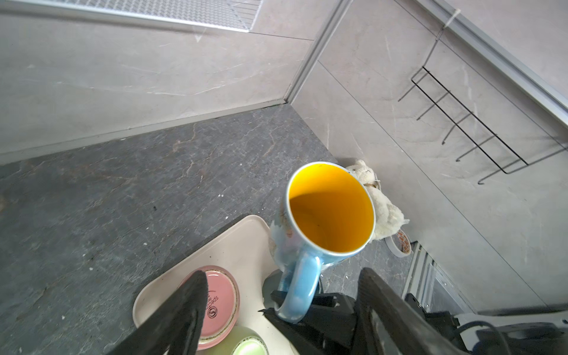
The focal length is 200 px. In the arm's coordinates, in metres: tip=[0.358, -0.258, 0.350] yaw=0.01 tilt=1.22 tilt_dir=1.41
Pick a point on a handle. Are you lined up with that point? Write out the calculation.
Handle: pixel (293, 309)
Spot straight below the gripper: (209, 325)
Gap right in the image: about 0.039 m
Gap up in the image: about -0.001 m
Image right, in the arm's axes = (cos(yaw), sin(yaw)) = (cos(0.01), sin(0.01)) = (1.000, 0.010)
Image up, in the arm's axes = (-sin(yaw), cos(yaw)) = (-0.010, 1.000)
Move = gap right * image right + gap up * image up = 0.039 * (1.000, 0.010) + (-0.001) * (-0.010, 1.000) = (0.039, -0.001) m
Goal = tip + move = (0.358, -0.258) + (0.039, -0.001) = (0.397, -0.259) m
Length of the move = sqrt(0.039^2 + (-0.001)^2) = 0.039 m
Lined up (within 0.02 m)? 0.039 >= 0.02, so no
